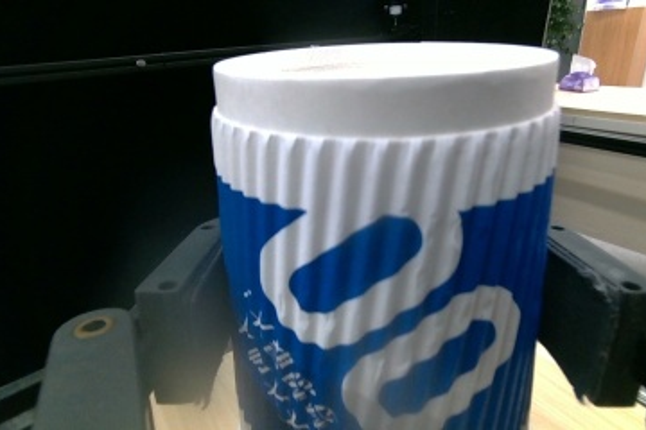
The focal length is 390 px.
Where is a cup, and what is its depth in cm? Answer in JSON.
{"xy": [386, 138], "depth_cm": 5.0}
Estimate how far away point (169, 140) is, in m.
1.11
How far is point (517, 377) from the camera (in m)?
0.07
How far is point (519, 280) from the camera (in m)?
0.06
